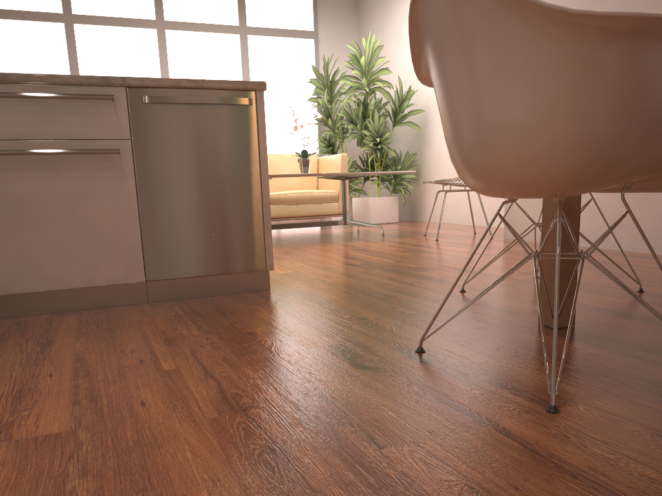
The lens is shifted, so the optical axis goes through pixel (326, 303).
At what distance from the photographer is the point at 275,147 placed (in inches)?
302

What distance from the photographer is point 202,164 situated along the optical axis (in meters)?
2.37

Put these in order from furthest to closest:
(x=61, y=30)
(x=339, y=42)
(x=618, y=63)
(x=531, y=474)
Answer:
1. (x=339, y=42)
2. (x=61, y=30)
3. (x=618, y=63)
4. (x=531, y=474)

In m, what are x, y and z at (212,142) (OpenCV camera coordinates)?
(-0.48, -0.67, 2.37)

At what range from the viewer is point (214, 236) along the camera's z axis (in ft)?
8.01

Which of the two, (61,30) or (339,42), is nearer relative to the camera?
(61,30)

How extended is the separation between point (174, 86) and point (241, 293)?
0.89 metres

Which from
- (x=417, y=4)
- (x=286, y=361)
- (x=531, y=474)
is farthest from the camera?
(x=286, y=361)

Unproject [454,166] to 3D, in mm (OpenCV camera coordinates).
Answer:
(309, -331, 1376)

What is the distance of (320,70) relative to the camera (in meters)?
7.73

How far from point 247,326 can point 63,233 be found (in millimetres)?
885

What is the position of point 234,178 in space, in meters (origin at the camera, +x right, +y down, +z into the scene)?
(-0.39, -0.53, 2.43)

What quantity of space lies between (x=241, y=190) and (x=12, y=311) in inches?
40.4

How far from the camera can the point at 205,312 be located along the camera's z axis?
2165 mm

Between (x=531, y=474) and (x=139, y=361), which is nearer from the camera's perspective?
(x=531, y=474)

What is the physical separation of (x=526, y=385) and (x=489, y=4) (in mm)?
784

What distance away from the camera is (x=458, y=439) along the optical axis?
102cm

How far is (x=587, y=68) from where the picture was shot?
1.03 m

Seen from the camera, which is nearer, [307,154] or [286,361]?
[286,361]

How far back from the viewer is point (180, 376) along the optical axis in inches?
56.1

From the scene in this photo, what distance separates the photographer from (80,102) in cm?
217

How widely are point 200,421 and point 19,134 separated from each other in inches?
61.7

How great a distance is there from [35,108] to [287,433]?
1739mm
